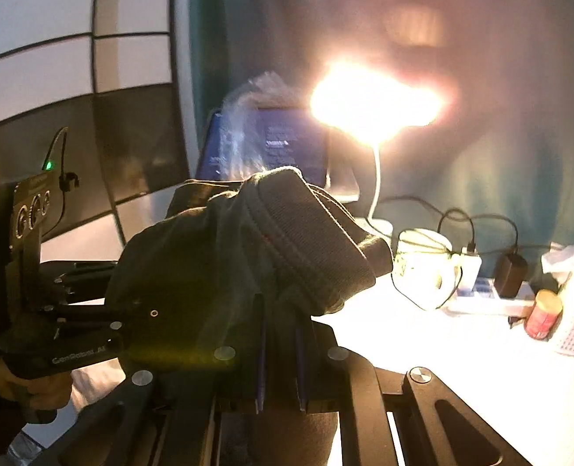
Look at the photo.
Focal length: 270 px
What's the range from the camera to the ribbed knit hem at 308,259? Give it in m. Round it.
Approx. 0.10 m
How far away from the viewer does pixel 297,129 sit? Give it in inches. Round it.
Approx. 18 in
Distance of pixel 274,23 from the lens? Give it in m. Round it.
Approx. 0.45 m
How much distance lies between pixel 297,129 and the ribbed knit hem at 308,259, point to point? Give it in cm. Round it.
Approx. 41 cm
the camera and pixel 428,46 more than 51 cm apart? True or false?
False
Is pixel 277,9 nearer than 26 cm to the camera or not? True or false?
False
